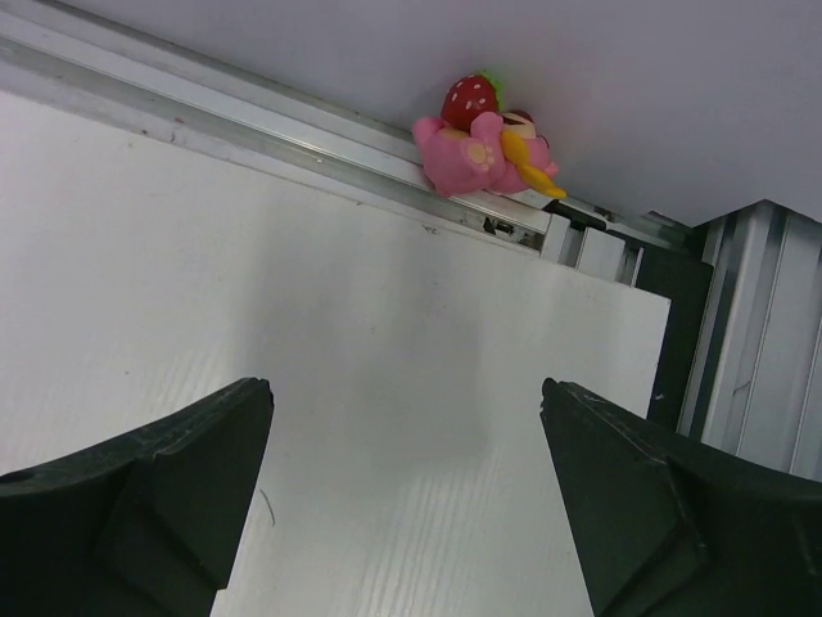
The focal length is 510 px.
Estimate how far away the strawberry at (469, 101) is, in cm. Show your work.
True span ≈ 2.5 cm
Endpoints: (444, 119), (497, 83)
Span in pixels = √((497 - 444)² + (119 - 83)²) = 64 px
Distance from the camera = focal length × true span / span in pixels = 510 × 2.5 / 64 = 19.9 cm
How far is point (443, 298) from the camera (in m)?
0.207
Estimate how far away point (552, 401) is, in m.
0.141
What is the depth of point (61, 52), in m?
0.202
